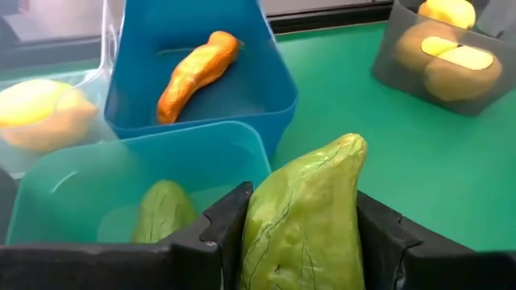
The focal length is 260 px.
What depth does the camera see the blue tub at pixel [266, 89] at? In cm, please. Roughly 27.0 centimetres.
Which has the larger distance to the camera, the orange carrot or the pale green toy cucumber? That's the orange carrot.
How wide do my fingers need to spread to hold the orange carrot? In cm, please. Maybe 3.3 centimetres.
The teal translucent tub at pixel [121, 174] is how far from the camera? In cm, please. Looks like 17.8 centimetres.
